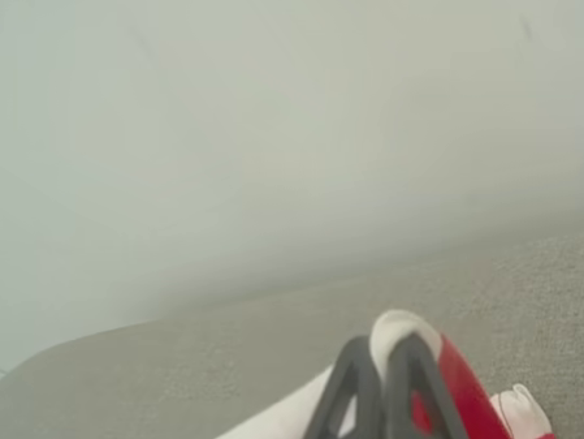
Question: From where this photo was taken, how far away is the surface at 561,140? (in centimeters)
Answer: approx. 38.7 cm

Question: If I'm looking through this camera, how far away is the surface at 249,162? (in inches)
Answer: approx. 19.5 in

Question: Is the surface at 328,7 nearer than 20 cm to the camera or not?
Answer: no

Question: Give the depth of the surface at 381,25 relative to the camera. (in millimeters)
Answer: approx. 389 mm

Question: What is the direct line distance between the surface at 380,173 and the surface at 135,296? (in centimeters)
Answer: approx. 32.0 cm

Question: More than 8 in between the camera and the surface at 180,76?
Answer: yes

